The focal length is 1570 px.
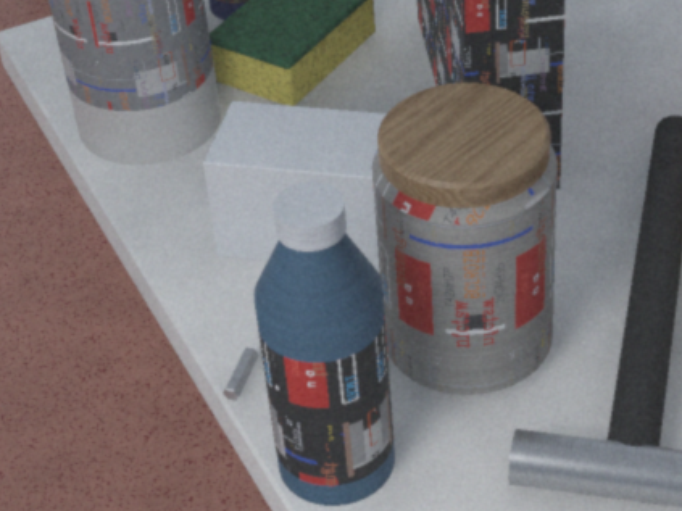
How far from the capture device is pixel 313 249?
654mm

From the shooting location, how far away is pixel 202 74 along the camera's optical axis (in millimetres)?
937

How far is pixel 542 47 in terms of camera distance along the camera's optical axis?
0.839 m

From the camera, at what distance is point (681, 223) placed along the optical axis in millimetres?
846

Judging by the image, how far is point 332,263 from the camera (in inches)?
26.08

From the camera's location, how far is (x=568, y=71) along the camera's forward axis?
993 mm

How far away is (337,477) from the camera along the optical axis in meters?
0.730

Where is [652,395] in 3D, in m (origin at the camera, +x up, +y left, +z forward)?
(-0.067, -0.149, 0.749)

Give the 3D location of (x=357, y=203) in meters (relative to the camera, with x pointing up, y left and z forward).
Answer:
(0.027, -0.009, 0.834)

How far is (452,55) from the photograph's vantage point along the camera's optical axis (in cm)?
88.8

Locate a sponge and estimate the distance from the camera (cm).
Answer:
[292, 34], 98.1 cm
